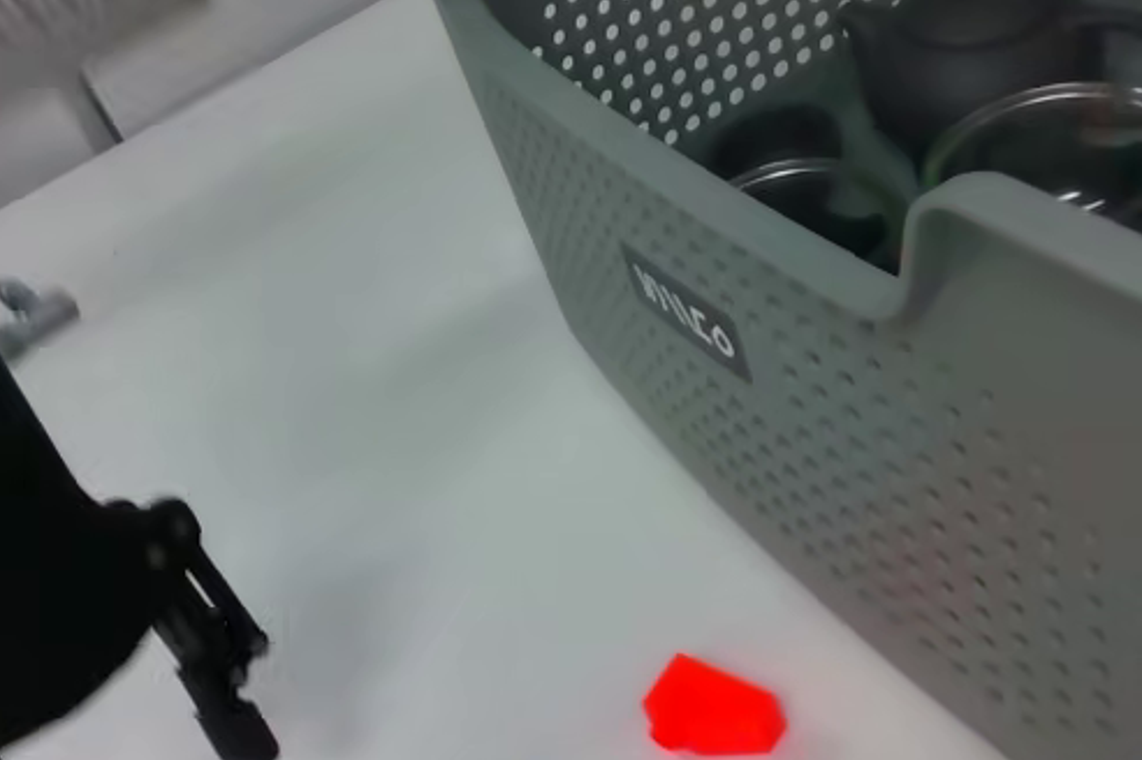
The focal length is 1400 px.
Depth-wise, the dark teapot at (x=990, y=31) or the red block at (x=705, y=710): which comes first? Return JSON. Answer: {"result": "red block"}
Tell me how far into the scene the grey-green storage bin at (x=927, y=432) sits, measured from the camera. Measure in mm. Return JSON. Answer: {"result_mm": 277}
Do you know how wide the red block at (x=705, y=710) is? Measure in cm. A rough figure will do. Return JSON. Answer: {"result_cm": 2}
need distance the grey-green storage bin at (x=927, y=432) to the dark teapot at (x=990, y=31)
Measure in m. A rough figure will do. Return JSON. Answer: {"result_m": 0.28}
